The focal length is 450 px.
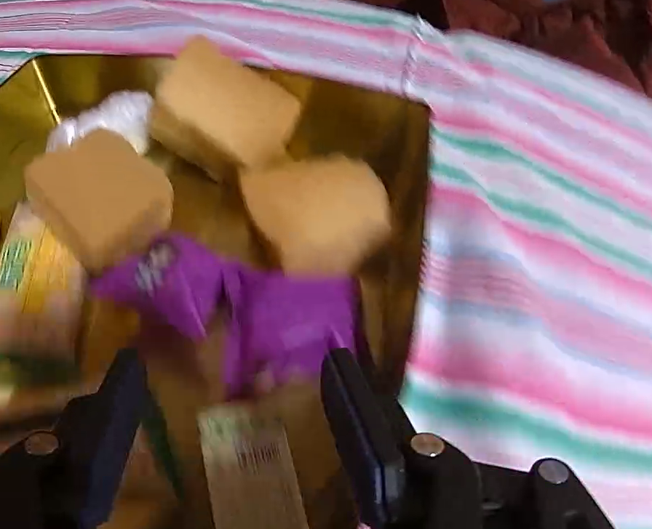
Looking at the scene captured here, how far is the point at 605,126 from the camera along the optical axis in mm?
337

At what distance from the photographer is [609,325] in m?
0.228

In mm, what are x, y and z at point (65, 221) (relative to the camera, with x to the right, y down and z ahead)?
(-112, -18, 169)

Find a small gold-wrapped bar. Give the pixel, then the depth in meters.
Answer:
(250, 503), 0.132 meters

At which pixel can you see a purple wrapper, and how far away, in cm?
(291,323), 17.4 cm

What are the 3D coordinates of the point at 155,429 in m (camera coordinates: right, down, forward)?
(-0.061, 0.063, 0.149)

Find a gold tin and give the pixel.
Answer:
[410, 241]

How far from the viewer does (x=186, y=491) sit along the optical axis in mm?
155

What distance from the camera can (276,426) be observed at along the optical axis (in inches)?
5.87

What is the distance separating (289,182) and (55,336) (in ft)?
0.428

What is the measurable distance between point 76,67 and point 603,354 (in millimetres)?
380

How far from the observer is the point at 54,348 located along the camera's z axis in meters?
0.167

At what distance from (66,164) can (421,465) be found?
0.194 m

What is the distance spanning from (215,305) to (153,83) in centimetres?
16.2

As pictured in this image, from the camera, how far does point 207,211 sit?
0.241 metres

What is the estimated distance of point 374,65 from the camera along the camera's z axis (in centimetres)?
33.0

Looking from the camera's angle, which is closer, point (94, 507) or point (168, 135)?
point (94, 507)

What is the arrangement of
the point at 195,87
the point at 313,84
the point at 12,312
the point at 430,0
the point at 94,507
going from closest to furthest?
the point at 94,507
the point at 12,312
the point at 195,87
the point at 313,84
the point at 430,0

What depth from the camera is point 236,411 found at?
150 mm

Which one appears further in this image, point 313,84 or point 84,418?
point 313,84
